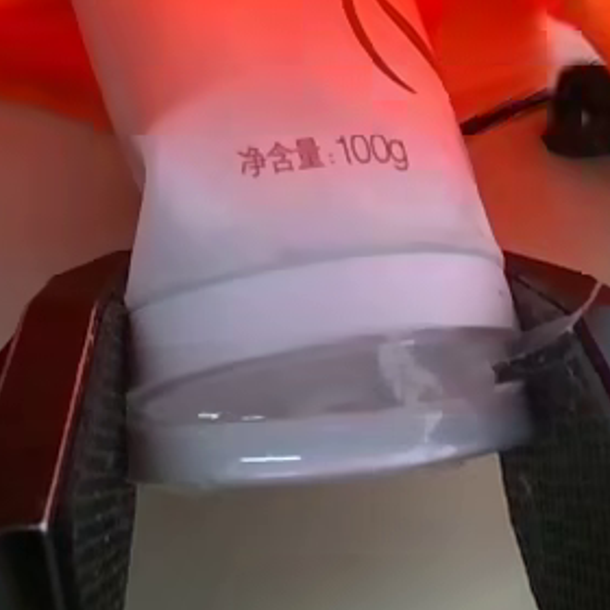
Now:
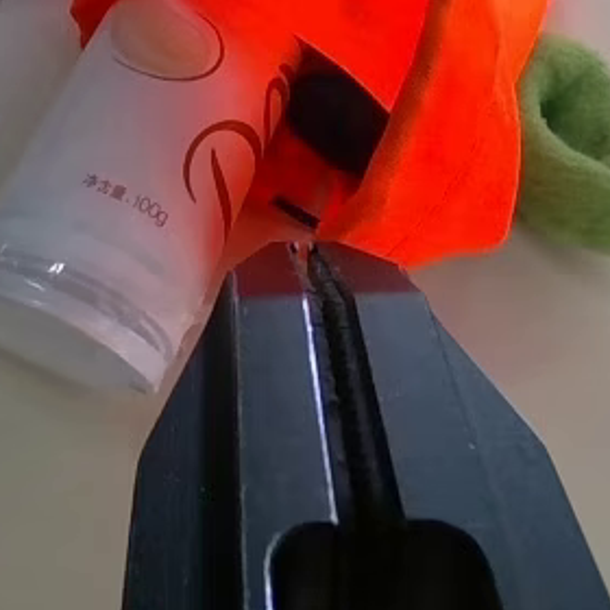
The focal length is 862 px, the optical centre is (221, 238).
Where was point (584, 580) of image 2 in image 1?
on the gripper
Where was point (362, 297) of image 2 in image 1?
on the gripper
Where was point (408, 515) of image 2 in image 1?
on the gripper
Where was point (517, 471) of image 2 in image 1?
on the gripper
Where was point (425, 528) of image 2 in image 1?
on the gripper
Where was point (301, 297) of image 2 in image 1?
on the gripper
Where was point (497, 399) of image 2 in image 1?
on the gripper
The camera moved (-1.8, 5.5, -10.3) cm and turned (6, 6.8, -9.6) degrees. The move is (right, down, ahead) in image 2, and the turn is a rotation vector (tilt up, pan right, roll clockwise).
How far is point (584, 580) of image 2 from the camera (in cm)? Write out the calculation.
Same point in image 1: it moves with the camera, so can't triangulate
Depth ≈ 5.7 cm
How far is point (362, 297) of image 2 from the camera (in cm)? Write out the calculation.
Same point in image 1: it moves with the camera, so can't triangulate
Depth ≈ 7.6 cm
